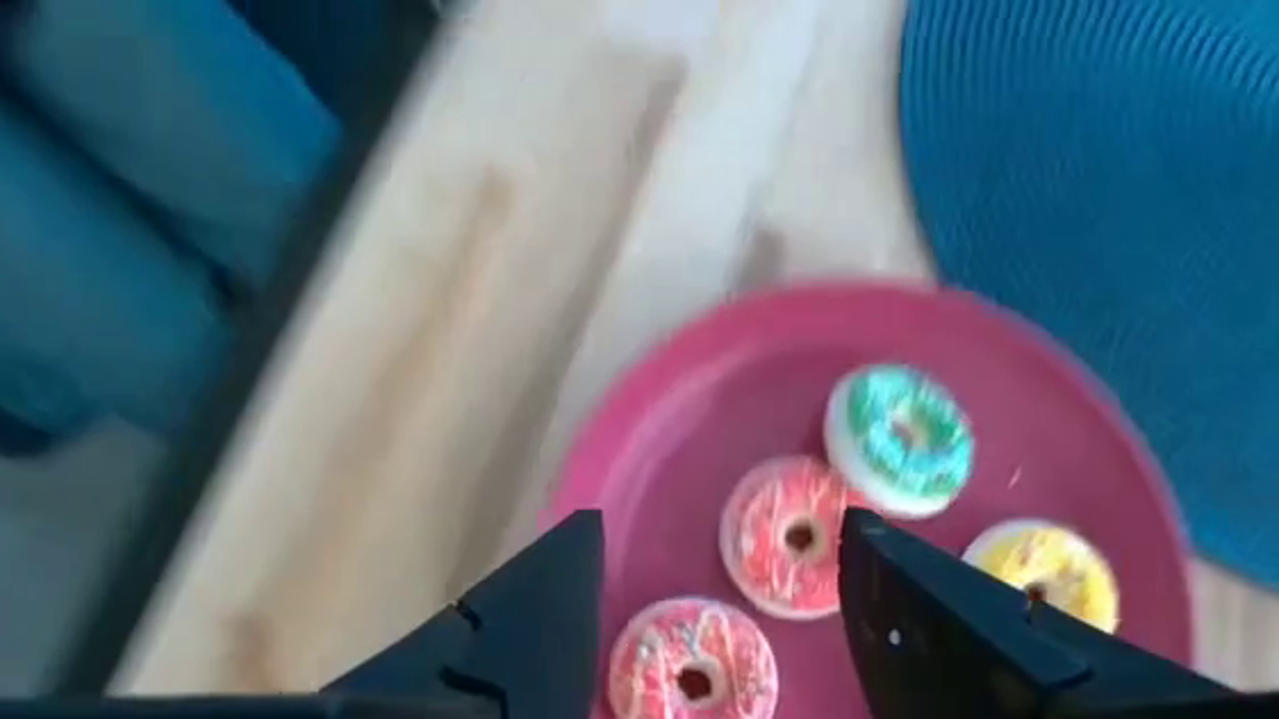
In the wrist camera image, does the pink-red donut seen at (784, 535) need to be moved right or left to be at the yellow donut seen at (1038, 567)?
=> right
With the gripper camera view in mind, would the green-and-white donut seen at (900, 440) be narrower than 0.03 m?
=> No
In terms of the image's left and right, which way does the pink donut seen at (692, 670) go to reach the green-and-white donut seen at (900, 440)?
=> right
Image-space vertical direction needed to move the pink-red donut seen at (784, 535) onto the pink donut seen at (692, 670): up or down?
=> down
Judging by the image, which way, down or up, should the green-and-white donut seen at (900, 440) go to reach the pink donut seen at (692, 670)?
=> down
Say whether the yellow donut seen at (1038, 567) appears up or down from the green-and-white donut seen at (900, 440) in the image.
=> down
